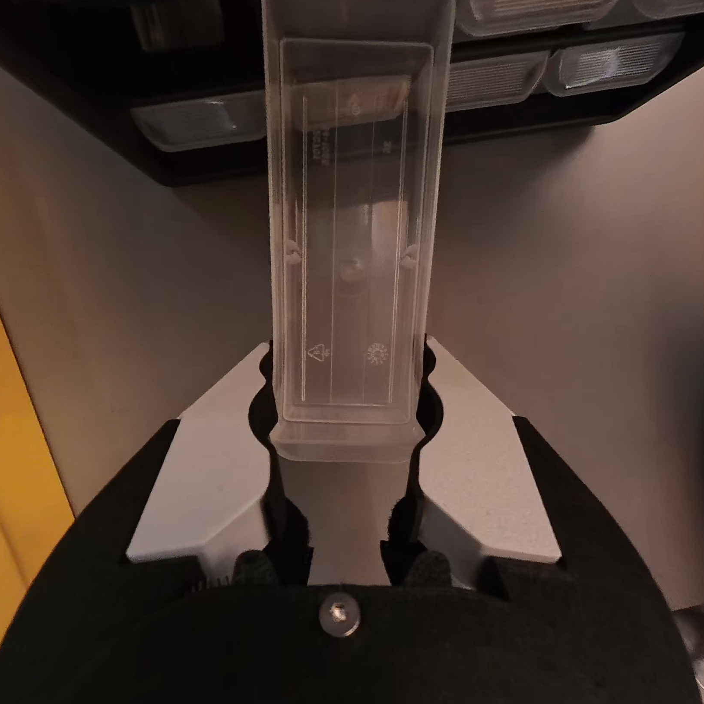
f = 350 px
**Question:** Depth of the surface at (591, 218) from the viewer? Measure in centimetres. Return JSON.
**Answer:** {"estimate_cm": 22.5}

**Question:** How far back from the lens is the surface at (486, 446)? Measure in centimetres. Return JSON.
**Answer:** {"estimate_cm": 8.2}

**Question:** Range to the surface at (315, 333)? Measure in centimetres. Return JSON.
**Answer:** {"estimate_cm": 15.4}

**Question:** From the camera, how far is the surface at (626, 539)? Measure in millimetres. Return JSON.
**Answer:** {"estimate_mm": 62}

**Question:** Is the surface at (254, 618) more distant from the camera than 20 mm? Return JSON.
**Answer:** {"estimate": true}

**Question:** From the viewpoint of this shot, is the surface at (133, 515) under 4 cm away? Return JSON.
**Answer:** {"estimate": false}

